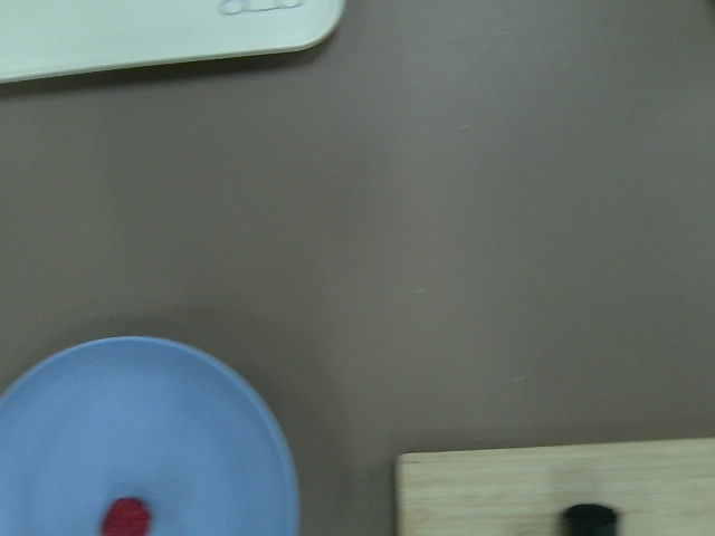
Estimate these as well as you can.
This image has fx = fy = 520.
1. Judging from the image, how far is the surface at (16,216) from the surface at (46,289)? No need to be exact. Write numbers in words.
six centimetres
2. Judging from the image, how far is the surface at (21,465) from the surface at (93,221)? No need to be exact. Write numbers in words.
seventeen centimetres
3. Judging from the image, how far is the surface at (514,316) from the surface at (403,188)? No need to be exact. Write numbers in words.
eleven centimetres
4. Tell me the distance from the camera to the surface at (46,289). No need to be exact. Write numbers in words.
thirty-seven centimetres
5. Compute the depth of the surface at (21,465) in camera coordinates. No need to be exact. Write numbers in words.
thirty-five centimetres
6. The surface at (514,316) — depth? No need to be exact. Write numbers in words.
thirty-five centimetres
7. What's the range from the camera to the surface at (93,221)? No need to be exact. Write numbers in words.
thirty-seven centimetres
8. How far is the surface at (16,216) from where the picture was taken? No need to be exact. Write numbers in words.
thirty-seven centimetres
